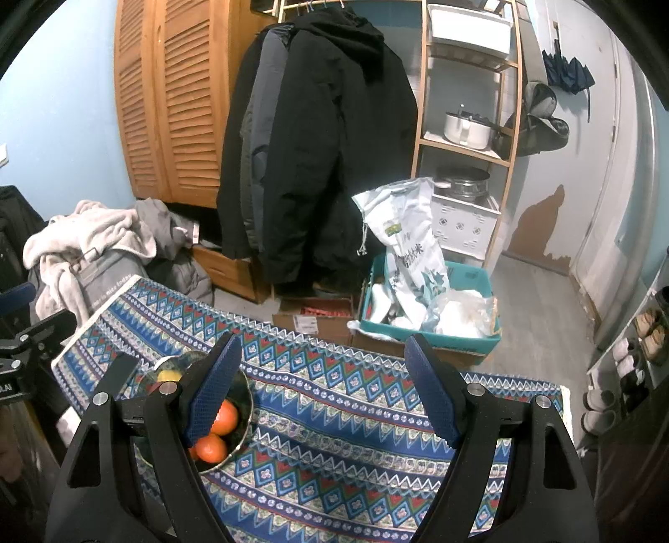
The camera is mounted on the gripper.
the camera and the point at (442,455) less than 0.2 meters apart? no
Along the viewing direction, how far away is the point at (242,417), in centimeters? 34.1 centimeters
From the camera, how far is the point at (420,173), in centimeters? 87.4 centimeters
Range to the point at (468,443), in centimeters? 4.9 centimeters
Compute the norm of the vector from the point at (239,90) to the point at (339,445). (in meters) 0.815 meters
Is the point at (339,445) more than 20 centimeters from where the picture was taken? yes
